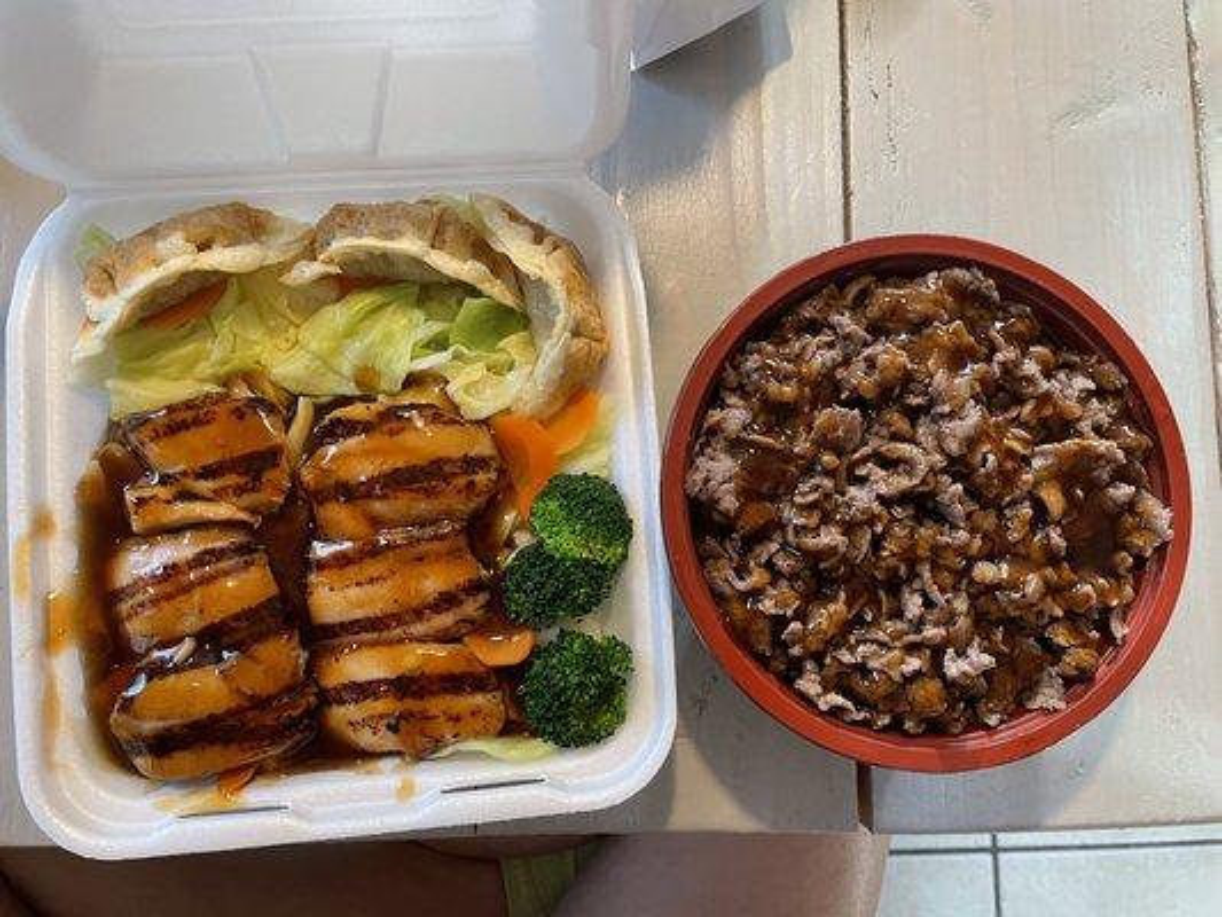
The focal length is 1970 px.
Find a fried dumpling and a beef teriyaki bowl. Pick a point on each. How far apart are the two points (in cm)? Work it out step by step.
Fried dumpling: at (406, 248), depth ≈ 66.5 cm
Beef teriyaki bowl: at (925, 503), depth ≈ 63.8 cm
Offset in the image plane ≈ 19.0 cm
Depth offset = 66.5 - 63.8 = 2.7 cm
Distance = sqrt(offset in the image plane^2 + depth offset^2) = sqrt(19.0^2 + 2.7^2) = 19.2 cm
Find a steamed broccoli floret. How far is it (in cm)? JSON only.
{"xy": [578, 688], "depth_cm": 64.7}
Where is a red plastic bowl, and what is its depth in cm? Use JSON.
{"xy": [1067, 328], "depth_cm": 65.3}
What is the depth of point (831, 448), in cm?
63.6
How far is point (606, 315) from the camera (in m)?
0.684
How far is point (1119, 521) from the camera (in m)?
0.641
